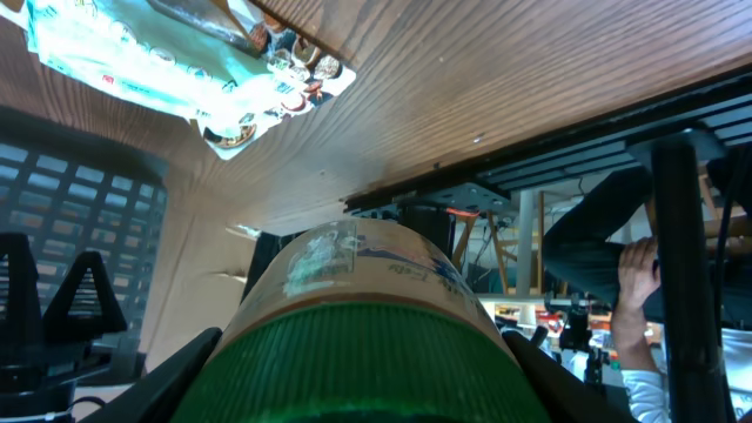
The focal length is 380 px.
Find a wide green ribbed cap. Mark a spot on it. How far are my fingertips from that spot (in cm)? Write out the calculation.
Where the fingertips would meet: pixel (371, 349), depth ≈ 9.5 cm
Wide green ribbed cap: pixel (346, 362), depth ≈ 5.7 cm
Forward = object depth − fingertip depth = 5.7 − 9.5 = -3.8 cm
Right of the fingertips ≈ -0.4 cm
Down from the fingertips ≈ -1.2 cm
Total distance = √(forward² + right² + down²) = √((-3.8)² + (-0.4)² + (-1.2)²) = 4.0 cm
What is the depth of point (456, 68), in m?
0.257
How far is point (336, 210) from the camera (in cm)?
63.9
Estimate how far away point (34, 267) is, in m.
0.257
